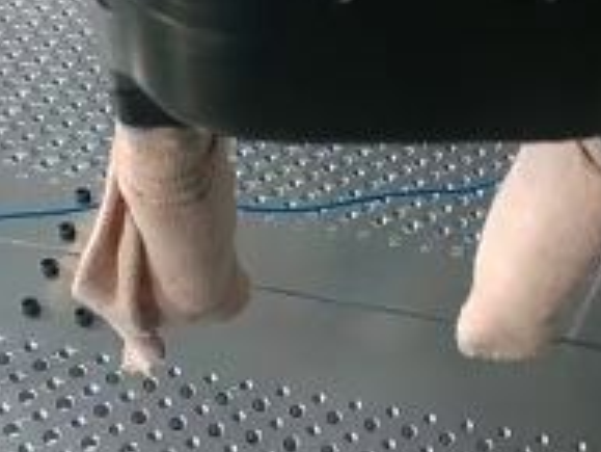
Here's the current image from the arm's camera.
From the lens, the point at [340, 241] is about 58.5 centimetres away.
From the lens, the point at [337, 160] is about 63.5 centimetres away.
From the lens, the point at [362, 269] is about 57.1 centimetres away.
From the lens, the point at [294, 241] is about 58.2 centimetres away.
